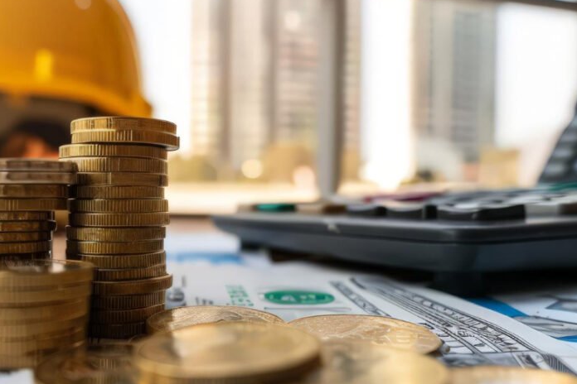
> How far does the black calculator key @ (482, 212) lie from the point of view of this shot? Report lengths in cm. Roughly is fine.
Looks like 14 centimetres.
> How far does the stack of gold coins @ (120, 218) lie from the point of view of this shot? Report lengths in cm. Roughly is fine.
Looks like 12 centimetres.
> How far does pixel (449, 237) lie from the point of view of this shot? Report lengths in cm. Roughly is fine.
Looks like 14 centimetres.
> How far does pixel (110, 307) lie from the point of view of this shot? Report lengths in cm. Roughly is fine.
Looks like 12 centimetres.
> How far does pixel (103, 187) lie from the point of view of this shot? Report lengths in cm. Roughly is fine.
Looks like 13 centimetres.
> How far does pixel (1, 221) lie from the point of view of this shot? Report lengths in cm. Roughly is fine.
Looks like 12 centimetres.
